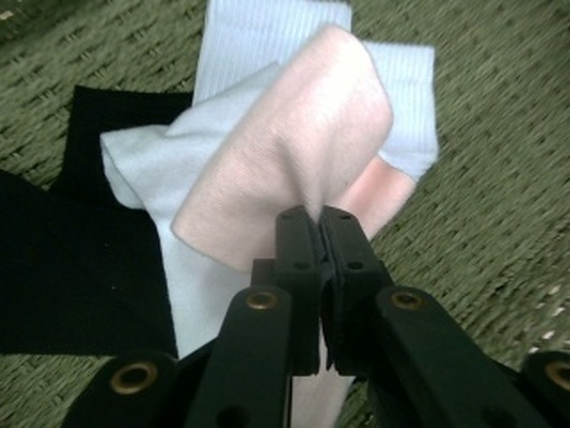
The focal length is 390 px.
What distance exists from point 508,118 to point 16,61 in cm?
25.3

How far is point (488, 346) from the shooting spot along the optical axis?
177mm

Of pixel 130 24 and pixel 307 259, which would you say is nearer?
pixel 307 259

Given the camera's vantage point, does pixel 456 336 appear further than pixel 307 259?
No

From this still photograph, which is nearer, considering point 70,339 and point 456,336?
point 456,336

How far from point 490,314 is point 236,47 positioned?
183mm

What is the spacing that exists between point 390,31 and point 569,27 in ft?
0.373

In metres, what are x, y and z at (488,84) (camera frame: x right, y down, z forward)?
(0.114, -0.073, 0.219)

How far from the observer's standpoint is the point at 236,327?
0.064 m

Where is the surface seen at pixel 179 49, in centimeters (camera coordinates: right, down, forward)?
(-5.2, -8.0, 18.6)

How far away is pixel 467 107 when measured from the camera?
0.216m

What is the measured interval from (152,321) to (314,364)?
10.5 centimetres

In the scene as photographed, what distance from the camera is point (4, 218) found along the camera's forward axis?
0.499 ft

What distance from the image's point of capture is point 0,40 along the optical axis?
171 millimetres

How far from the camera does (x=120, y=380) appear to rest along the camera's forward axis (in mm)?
55

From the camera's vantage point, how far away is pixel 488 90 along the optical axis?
21.8cm

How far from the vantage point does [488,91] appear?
0.218 m

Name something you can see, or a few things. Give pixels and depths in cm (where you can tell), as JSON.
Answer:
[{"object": "pink sock", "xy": [291, 150]}, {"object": "white sock", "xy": [139, 159], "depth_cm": 15.2}, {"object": "black sock", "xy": [6, 257], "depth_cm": 15.5}]
